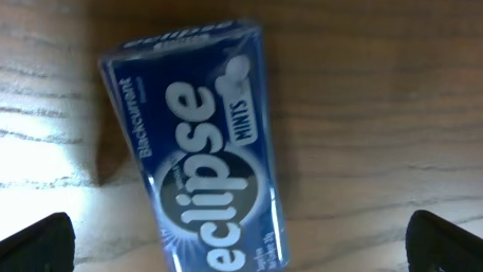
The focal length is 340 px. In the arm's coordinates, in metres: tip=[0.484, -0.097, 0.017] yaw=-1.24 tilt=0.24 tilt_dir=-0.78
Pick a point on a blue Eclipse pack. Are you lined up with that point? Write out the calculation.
Blue Eclipse pack: pixel (183, 76)
Where the gripper would land: (232, 230)
Error right in the image: about -0.012 m
Error up in the image: about 0.046 m
Image right, in the arm's axes = (cos(yaw), sin(yaw)) = (cos(-1.24), sin(-1.24)) = (0.325, -0.946)
Image up, in the arm's axes = (-sin(yaw), cos(yaw)) = (0.946, 0.325)
Move = error right * image right + error up * image up = -0.012 * (0.325, -0.946) + 0.046 * (0.946, 0.325) = (0.040, 0.026) m
Target = tip + move = (0.484, -0.097) + (0.040, 0.026) = (0.524, -0.071) m
Length of the move = sqrt(0.040^2 + 0.026^2) = 0.048 m
Lined up (within 0.02 m)? 0.048 >= 0.02, so no
